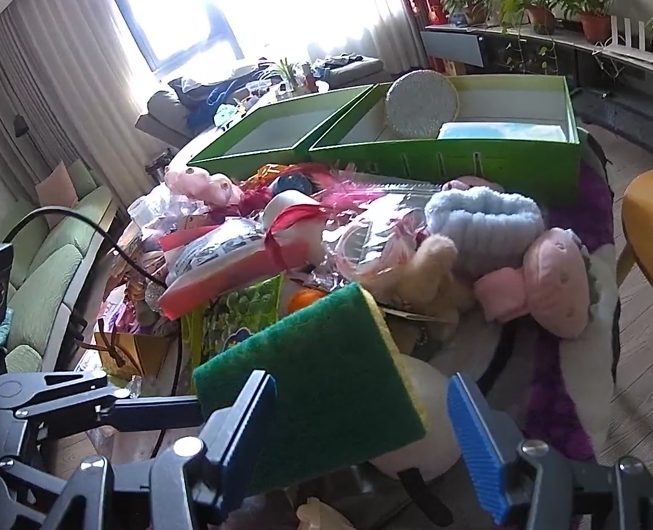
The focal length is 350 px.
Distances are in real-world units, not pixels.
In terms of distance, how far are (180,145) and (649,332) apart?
7.118 ft

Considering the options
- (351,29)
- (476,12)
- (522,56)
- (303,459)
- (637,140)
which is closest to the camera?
(303,459)

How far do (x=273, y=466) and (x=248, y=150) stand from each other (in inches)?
23.45

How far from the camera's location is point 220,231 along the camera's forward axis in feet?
0.84

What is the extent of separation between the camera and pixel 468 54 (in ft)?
5.69

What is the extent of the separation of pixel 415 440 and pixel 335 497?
6.4 cm

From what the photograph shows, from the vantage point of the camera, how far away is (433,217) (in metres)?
0.20

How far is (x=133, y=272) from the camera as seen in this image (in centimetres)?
33.6

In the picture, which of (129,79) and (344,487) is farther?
(129,79)

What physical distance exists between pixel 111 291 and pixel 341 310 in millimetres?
329

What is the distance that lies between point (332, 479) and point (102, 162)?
2.95 metres

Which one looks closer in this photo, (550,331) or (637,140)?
(550,331)

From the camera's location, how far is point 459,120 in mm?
432

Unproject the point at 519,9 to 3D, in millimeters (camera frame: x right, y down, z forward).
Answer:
(859, -1254, 1131)

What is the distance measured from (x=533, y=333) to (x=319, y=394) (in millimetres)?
153

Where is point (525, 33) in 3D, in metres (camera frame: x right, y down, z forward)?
(0.931, -1.183, 1.228)

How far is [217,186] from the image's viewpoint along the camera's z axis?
333mm

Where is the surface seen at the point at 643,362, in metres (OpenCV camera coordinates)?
(0.704, 0.207, 0.513)

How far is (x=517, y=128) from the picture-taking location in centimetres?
30.4

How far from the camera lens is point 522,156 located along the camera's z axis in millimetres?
249

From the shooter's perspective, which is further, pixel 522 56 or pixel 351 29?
pixel 351 29

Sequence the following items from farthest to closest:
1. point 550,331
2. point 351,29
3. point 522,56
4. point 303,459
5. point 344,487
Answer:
point 351,29, point 522,56, point 550,331, point 344,487, point 303,459

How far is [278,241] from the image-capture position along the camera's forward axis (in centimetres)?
23.4
